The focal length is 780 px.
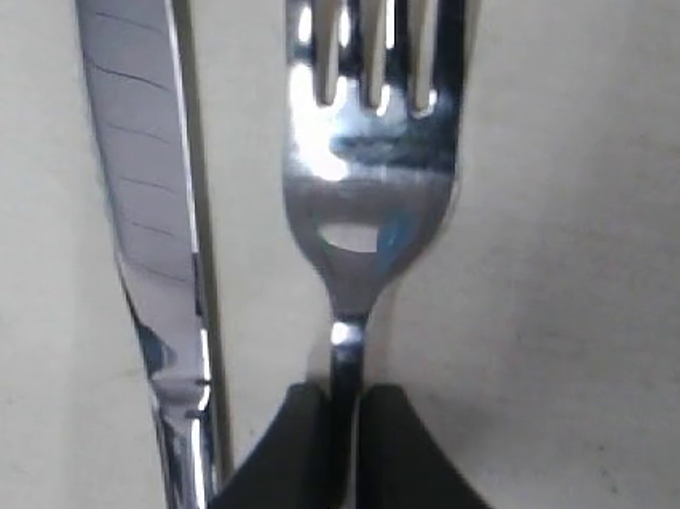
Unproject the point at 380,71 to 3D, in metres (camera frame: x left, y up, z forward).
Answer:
(-0.006, 0.026, 0.109)

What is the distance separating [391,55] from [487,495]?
0.07 metres

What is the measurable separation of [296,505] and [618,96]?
0.218 ft

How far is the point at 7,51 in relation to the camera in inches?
4.91

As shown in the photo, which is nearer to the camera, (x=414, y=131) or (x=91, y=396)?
(x=414, y=131)

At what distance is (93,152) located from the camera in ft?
0.41

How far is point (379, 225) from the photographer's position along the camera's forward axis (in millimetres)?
115

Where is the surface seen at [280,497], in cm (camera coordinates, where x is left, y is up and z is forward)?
(0.6, -2.6, 8.3)

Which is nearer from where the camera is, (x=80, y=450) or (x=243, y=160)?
(x=243, y=160)

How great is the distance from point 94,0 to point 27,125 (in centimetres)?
2.4

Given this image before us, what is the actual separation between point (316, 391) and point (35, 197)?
58 millimetres

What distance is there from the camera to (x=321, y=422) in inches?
4.10

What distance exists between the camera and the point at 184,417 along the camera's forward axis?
132 mm

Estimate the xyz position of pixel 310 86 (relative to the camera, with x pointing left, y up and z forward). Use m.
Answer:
(0.004, 0.024, 0.113)

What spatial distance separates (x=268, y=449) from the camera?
94mm

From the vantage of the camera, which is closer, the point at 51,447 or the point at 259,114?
the point at 259,114

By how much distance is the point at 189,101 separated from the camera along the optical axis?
0.12 meters

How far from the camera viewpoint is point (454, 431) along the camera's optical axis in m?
0.12

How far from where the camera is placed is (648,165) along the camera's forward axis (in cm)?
10.6

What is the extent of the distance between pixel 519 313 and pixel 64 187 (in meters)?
0.07
